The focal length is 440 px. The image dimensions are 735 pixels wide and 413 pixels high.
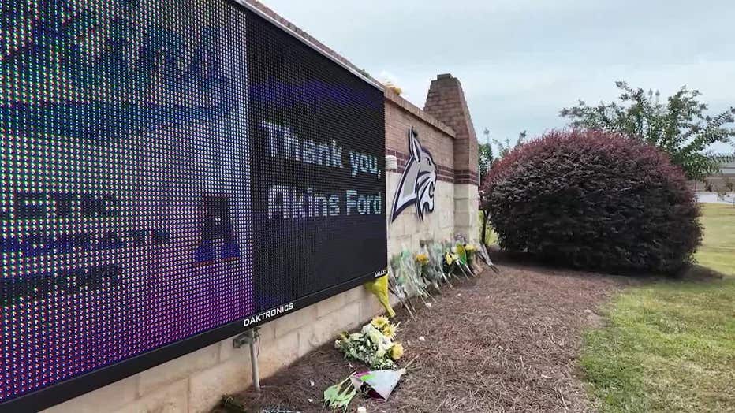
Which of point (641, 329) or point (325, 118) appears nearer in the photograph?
point (325, 118)

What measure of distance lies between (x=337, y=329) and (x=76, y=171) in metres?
2.75

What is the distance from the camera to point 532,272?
800 cm

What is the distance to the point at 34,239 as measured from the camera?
1.41m

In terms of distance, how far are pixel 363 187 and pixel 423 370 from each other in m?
1.55

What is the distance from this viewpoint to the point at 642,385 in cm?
330

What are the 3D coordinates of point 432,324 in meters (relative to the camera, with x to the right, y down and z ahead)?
(0.66, 1.20, 4.50)

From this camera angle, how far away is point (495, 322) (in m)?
4.61

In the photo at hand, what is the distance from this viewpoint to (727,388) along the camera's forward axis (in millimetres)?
3289

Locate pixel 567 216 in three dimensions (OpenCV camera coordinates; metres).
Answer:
(3.94, 0.19, 8.71)

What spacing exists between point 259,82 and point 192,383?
1.67m

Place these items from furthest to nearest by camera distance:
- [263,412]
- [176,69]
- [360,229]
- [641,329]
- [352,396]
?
[641,329] > [360,229] > [352,396] > [263,412] > [176,69]

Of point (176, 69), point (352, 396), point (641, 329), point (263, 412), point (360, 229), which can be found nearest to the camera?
point (176, 69)

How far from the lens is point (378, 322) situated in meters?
3.85

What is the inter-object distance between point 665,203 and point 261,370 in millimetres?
8617

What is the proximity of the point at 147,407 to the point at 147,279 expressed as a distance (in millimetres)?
763

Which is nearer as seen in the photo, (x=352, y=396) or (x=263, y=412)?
(x=263, y=412)

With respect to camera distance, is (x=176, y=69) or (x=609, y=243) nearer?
(x=176, y=69)

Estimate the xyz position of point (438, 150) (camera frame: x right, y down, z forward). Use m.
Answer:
(1.13, -0.89, 6.98)

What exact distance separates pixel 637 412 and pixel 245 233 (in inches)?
109

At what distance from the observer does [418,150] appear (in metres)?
5.98

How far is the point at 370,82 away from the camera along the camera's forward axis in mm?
3967

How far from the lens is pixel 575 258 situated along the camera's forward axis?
889 cm
